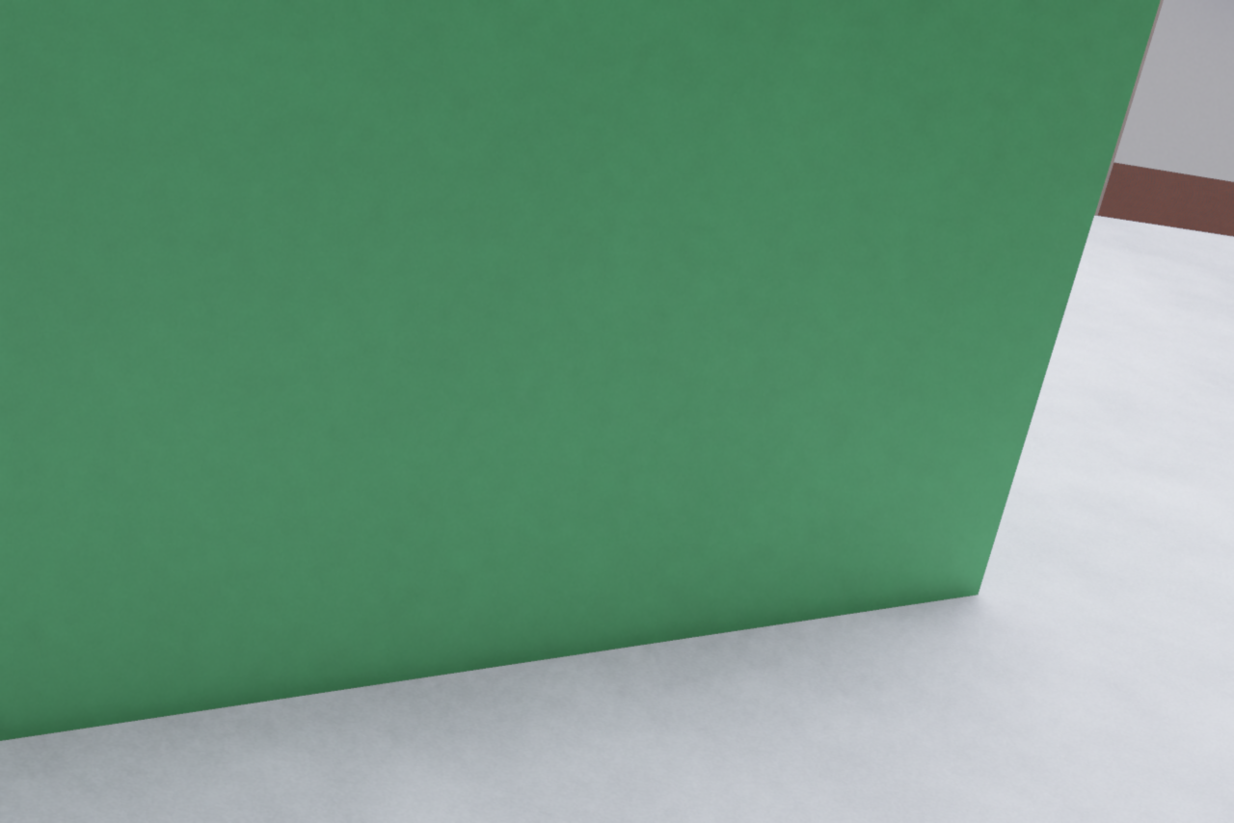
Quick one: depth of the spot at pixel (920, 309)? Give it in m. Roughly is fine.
0.49

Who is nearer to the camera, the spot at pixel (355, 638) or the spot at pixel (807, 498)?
spot at pixel (355, 638)

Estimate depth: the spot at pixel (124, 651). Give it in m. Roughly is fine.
0.39

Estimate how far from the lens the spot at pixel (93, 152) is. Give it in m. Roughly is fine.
0.34

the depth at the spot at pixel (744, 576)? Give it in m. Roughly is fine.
0.49

